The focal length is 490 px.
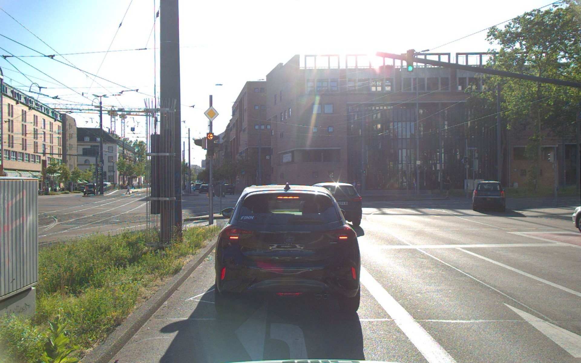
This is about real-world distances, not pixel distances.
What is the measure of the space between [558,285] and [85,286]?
6.91 m

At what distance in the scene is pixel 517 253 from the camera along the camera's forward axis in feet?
35.3

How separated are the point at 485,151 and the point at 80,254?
70.7m

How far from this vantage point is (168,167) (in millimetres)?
10259

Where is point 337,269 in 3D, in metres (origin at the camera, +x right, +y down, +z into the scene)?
(0.46, 0.93, 5.25)

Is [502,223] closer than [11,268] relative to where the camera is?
No

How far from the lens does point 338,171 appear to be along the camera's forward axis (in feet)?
245

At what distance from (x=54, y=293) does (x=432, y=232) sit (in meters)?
11.3

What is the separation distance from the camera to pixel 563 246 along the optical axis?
11.8m

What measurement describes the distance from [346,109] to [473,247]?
2532 inches

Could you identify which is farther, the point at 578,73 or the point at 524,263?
the point at 578,73

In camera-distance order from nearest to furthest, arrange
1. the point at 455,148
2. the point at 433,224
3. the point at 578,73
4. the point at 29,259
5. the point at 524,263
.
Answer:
1. the point at 29,259
2. the point at 524,263
3. the point at 433,224
4. the point at 578,73
5. the point at 455,148

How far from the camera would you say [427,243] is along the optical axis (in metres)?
12.5

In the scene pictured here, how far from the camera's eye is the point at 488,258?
32.6ft

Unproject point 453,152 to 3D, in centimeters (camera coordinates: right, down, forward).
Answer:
(2310, -371, 7137)

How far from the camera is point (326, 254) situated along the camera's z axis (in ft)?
17.3

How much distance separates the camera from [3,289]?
14.4 feet

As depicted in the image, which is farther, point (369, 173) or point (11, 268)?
point (369, 173)

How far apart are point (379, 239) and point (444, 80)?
6969cm

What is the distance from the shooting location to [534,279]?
25.6 feet

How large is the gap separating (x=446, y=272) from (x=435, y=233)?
21.2 ft

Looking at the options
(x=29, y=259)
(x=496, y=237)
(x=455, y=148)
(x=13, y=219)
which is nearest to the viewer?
(x=13, y=219)

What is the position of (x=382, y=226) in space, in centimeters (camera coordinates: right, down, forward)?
(304, 160, 1706)
